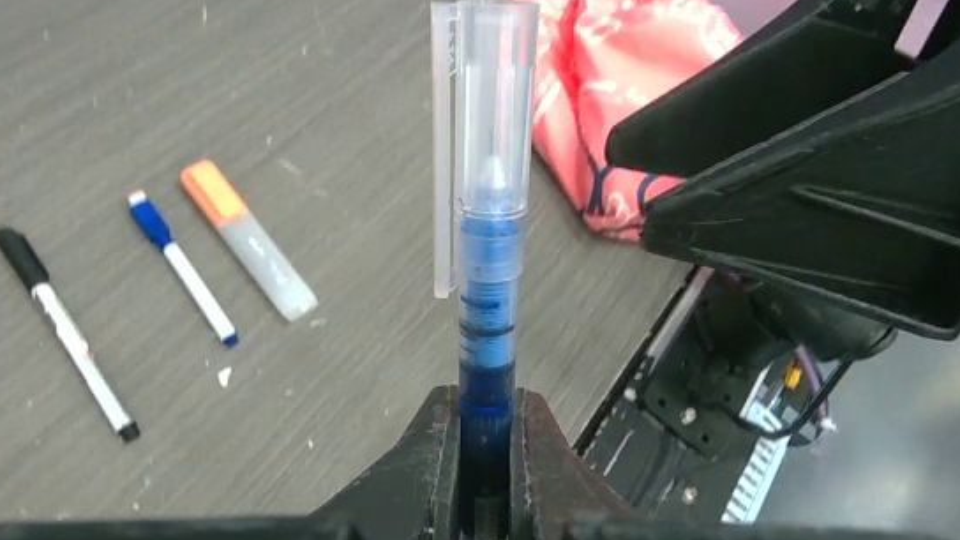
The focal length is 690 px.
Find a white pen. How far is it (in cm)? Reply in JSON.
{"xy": [13, 242], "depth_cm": 37.9}
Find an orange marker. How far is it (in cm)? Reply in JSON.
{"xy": [212, 191], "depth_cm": 42.4}
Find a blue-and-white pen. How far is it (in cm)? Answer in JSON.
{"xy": [145, 216], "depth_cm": 40.9}
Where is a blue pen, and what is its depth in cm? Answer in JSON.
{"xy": [482, 39], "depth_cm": 9.2}
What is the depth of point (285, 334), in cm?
42.2
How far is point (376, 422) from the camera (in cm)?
42.0
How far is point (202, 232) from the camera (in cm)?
42.9
